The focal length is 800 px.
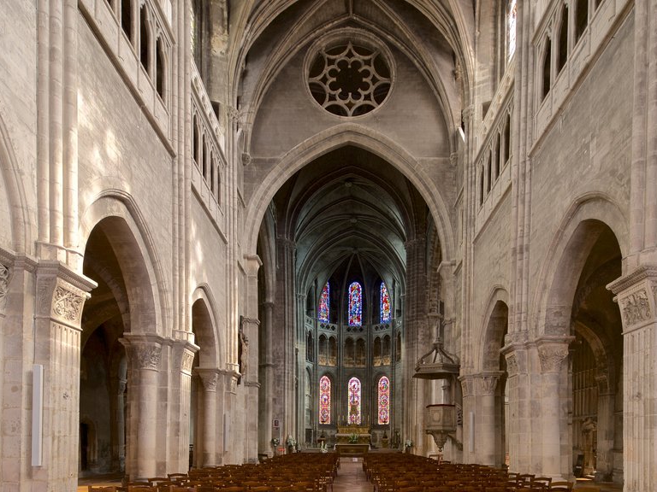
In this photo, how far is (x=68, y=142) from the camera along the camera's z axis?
1274cm

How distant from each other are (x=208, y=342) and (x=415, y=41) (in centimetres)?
1708

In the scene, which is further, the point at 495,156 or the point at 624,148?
the point at 495,156

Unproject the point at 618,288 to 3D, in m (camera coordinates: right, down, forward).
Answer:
(4.66, 0.68, 12.72)

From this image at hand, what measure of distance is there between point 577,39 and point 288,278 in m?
35.0

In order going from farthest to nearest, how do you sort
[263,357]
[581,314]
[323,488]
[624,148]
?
[263,357]
[581,314]
[323,488]
[624,148]

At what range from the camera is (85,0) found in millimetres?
14281

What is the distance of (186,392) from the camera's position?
841 inches

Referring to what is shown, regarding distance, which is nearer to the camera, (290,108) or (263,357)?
(290,108)

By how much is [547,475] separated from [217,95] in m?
19.3

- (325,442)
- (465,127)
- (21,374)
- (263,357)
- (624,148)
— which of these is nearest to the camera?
(21,374)

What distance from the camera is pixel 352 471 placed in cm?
3583

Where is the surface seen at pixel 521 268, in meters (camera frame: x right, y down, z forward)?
(5.14, 0.60, 21.18)

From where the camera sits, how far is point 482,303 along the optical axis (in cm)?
2791

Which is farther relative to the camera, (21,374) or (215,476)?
(215,476)

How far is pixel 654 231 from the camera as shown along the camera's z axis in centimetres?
1160

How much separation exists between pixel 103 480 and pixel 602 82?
20.4 metres

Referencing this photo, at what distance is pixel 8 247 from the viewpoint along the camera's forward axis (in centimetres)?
1108

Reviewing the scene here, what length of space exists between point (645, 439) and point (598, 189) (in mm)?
4932

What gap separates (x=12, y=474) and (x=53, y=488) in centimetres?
79

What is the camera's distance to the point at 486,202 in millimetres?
28012

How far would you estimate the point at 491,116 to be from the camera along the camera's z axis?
91.8 ft

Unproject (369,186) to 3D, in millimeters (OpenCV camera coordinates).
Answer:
(2586, -3779, 50757)
